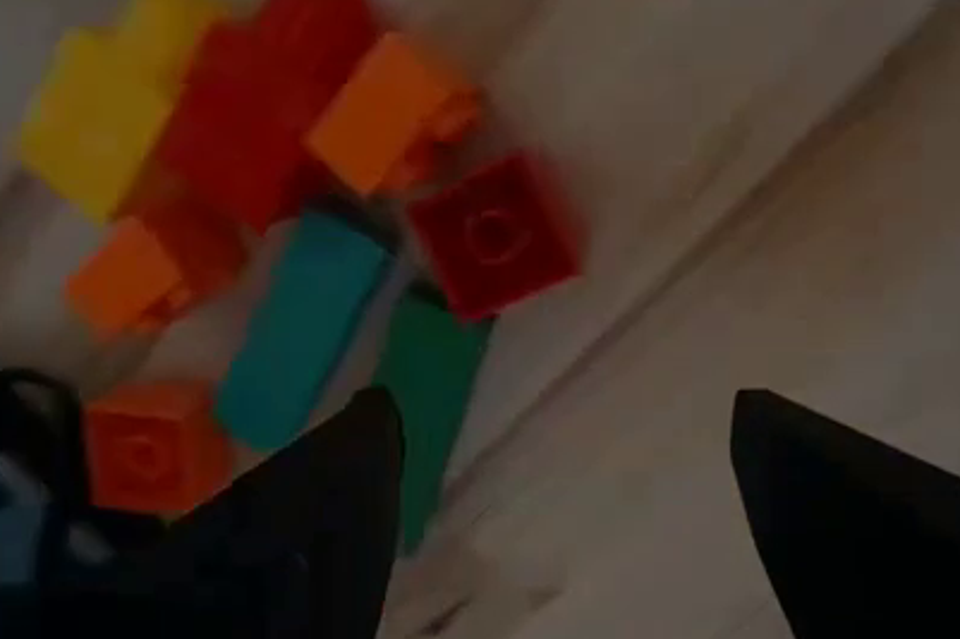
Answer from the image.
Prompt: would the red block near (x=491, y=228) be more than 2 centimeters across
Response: Yes.

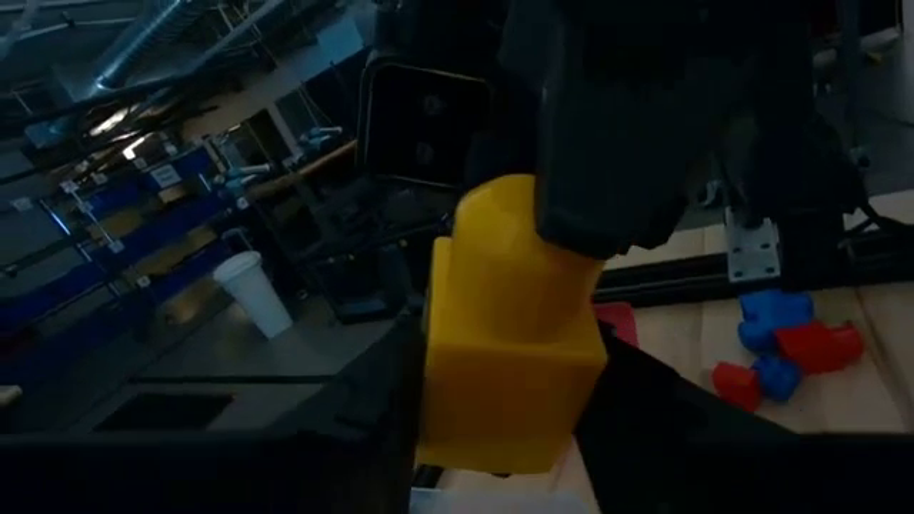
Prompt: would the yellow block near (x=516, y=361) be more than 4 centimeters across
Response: No.

